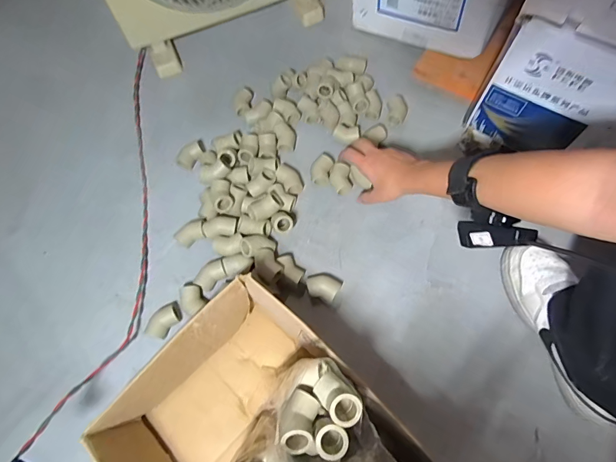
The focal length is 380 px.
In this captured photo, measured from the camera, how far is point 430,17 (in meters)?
0.625

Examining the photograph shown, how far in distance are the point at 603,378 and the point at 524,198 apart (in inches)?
9.20

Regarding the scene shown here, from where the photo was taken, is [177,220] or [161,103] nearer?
[177,220]

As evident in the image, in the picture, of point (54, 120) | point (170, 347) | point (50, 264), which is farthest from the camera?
point (54, 120)

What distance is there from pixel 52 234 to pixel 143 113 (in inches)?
9.69

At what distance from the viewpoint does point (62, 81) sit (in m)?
0.668

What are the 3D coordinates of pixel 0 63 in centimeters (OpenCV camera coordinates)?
(-54.4, -29.6, 66.7)

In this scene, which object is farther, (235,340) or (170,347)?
(235,340)

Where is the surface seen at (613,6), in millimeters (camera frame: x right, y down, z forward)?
(335, -247, 413)

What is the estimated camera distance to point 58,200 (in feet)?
1.921

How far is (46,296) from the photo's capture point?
1.784 feet

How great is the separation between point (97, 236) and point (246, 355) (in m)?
0.296

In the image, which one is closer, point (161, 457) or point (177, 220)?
point (161, 457)

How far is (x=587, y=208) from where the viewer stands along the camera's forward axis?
266 mm

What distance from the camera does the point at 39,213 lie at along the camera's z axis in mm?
577

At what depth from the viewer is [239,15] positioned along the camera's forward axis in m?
0.682

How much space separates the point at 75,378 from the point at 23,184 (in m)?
0.314

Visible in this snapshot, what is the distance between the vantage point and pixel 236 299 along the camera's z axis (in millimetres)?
445

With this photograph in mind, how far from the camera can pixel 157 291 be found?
54.4 cm

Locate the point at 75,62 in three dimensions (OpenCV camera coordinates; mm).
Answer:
(-427, -310, 691)

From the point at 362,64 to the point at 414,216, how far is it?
0.303 m

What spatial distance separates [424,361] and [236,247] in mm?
304

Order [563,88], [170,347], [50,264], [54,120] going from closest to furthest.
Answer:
1. [170,347]
2. [563,88]
3. [50,264]
4. [54,120]
